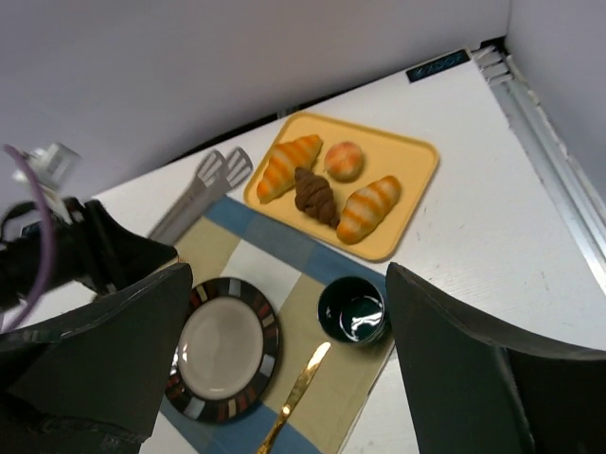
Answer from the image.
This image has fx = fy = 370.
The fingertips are 41 cm off the table.
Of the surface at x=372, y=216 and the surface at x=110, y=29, the surface at x=372, y=216 is lower.
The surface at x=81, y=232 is 31 cm above the table.
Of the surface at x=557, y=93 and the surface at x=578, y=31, the surface at x=557, y=93 is lower.
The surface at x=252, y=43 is 16 cm above the table.
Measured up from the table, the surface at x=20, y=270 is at 34 cm.
